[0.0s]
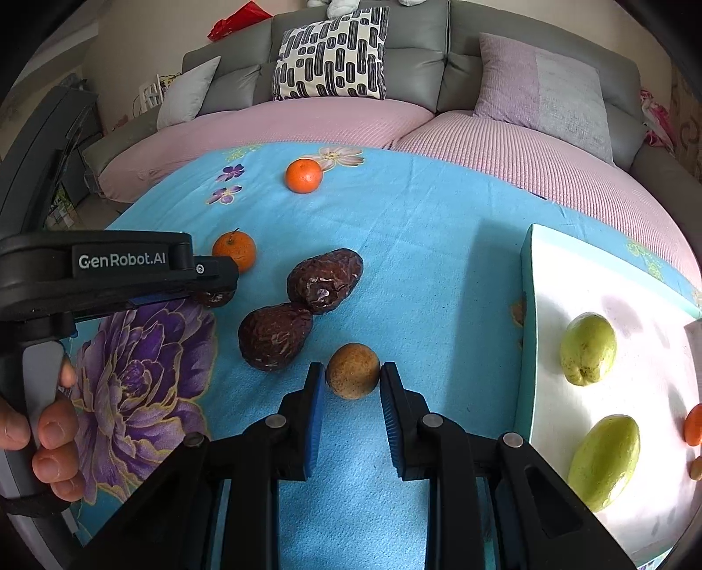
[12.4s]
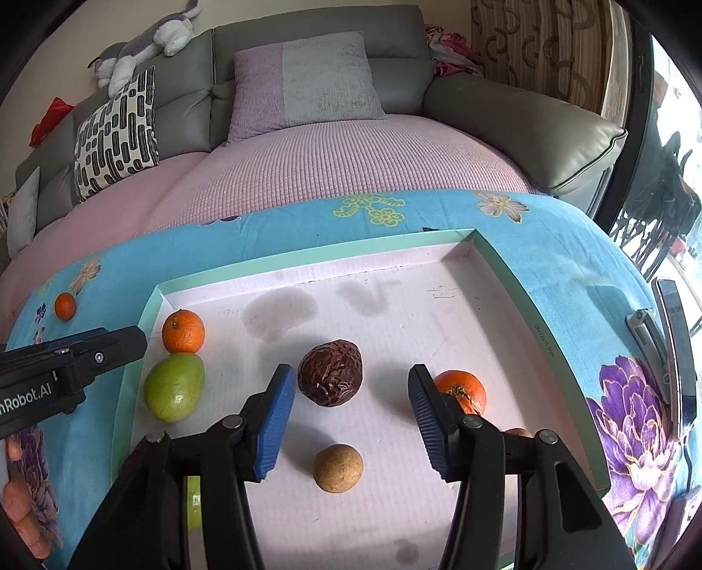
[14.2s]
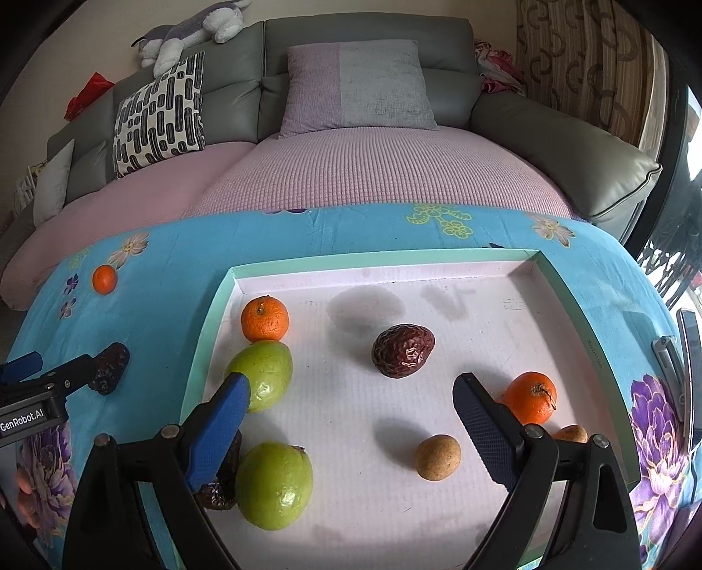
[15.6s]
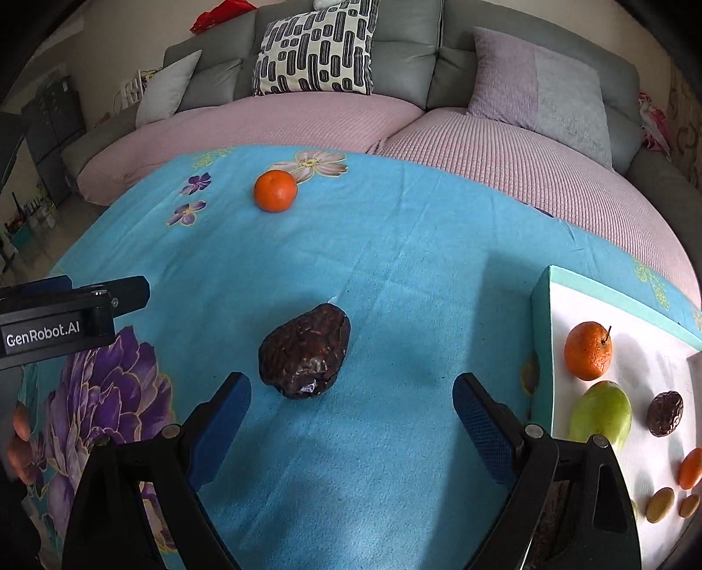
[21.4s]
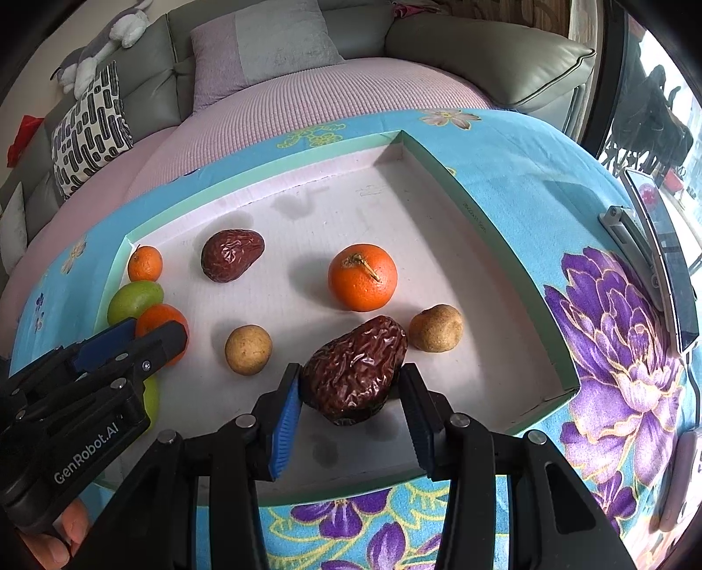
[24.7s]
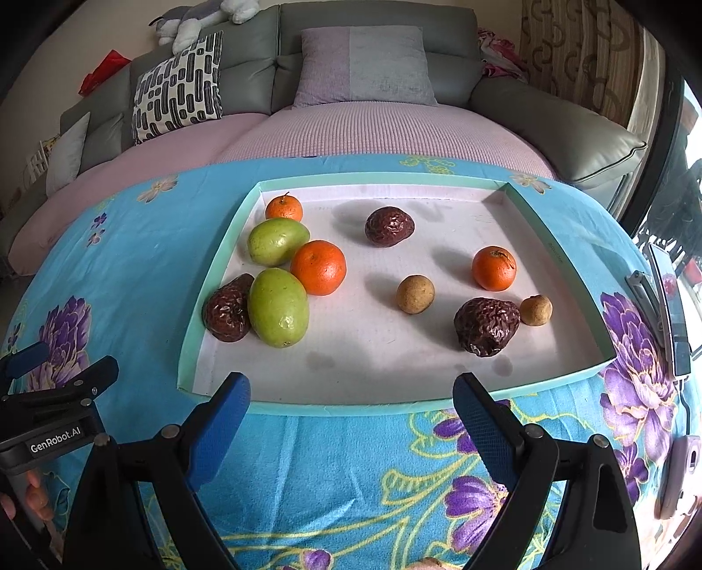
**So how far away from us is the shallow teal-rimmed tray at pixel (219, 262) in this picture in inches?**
7.3 inches

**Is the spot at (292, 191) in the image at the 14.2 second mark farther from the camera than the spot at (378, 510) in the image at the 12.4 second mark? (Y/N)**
Y

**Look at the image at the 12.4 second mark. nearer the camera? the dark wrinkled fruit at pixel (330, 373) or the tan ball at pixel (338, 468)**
the tan ball

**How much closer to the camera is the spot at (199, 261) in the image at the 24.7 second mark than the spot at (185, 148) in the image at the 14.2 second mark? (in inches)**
14.2 inches

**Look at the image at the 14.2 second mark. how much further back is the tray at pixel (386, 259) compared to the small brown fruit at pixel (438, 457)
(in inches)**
3.9 inches

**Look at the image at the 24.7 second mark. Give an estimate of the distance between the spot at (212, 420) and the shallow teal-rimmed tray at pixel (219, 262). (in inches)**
5.6 inches

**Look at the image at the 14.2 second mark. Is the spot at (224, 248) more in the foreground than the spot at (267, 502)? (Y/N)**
N

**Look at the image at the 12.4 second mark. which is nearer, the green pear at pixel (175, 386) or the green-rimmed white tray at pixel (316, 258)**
the green pear

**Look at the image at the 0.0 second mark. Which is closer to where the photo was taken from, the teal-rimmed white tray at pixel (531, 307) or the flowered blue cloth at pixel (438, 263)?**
the teal-rimmed white tray

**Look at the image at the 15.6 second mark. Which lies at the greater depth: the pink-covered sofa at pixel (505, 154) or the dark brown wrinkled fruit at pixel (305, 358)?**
the pink-covered sofa

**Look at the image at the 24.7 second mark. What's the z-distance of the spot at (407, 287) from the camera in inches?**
6.4 inches

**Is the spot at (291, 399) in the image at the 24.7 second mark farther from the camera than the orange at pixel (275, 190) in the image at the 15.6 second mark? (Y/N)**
N

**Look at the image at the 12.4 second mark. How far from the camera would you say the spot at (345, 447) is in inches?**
4.6 inches

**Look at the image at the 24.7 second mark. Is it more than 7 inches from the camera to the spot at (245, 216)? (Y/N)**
Y

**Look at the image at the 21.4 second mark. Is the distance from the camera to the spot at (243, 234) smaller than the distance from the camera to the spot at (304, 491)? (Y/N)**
N

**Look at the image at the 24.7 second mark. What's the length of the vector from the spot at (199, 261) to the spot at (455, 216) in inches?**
9.9 inches

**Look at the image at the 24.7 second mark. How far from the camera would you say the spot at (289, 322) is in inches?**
5.7 inches

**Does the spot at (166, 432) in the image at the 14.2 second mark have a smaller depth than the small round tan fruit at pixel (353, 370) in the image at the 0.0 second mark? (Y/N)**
Y

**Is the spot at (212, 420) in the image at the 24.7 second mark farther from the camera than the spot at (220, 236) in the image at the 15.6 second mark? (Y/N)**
N

